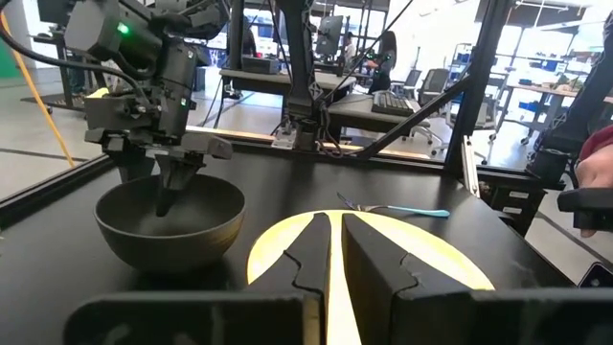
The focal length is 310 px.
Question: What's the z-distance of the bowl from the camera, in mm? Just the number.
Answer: 389

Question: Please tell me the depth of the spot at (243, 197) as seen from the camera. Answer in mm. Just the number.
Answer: 360

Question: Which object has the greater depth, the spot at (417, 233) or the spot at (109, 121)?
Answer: spot at (417, 233)

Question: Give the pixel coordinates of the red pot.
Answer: no red pot visible

